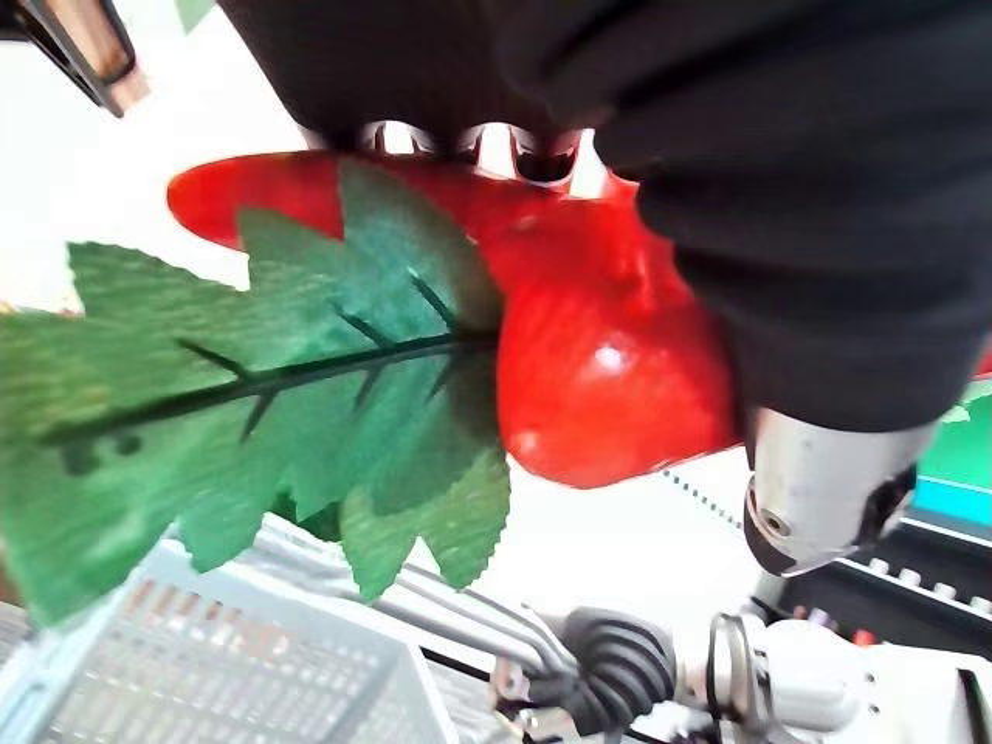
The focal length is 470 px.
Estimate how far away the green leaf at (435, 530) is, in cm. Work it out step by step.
True size ≈ 3.4 cm
Edge pixels: (349, 559), (508, 507)
Size in pixels = √((508 - 349)² + (559 - 507)²) = 167 px
Distance from the camera = focal length · true size / size in pixels = 470 · 3.4 / 167 = 9.6 cm
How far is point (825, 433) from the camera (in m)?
0.074
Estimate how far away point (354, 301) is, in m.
0.083
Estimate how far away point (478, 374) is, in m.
0.094
